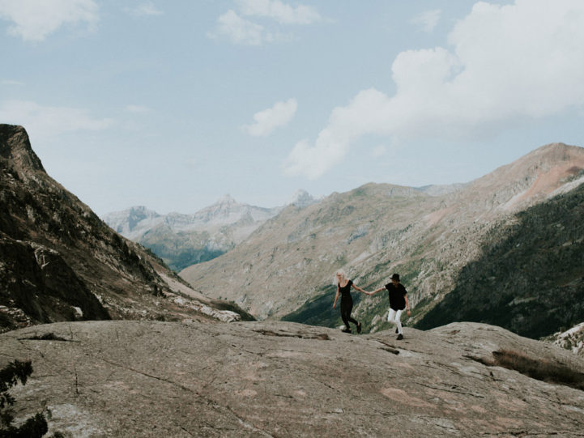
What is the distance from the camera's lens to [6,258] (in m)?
26.4

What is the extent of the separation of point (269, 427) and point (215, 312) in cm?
6176

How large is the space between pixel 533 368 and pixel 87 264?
175ft

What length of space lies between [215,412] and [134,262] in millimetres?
71938

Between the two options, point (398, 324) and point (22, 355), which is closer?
point (22, 355)

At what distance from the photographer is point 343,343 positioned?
19.8 metres

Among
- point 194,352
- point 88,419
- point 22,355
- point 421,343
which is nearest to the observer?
point 88,419

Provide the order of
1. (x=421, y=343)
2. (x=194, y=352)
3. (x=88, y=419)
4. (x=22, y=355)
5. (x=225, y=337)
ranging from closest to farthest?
(x=88, y=419) → (x=22, y=355) → (x=194, y=352) → (x=225, y=337) → (x=421, y=343)

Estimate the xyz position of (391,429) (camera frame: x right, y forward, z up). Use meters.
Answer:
(3.02, 11.65, -6.40)

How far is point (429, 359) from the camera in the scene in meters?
19.3

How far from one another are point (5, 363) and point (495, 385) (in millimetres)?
18991

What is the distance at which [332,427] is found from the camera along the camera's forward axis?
36.4 ft

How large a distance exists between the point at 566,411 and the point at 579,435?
2.26m

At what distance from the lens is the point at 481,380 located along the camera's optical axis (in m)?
17.6

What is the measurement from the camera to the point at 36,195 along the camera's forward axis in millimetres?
59752

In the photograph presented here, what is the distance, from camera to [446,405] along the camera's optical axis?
1415 cm

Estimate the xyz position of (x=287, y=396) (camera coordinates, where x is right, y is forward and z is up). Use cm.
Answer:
(-17, 1261, -588)

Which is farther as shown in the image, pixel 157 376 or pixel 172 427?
pixel 157 376

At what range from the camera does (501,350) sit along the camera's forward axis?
75.2 ft

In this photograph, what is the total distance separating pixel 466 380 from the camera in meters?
17.2

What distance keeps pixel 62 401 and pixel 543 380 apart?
2222 cm

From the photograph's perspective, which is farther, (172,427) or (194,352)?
(194,352)

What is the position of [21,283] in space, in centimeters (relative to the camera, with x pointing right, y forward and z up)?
(-1671, 2312, -401)
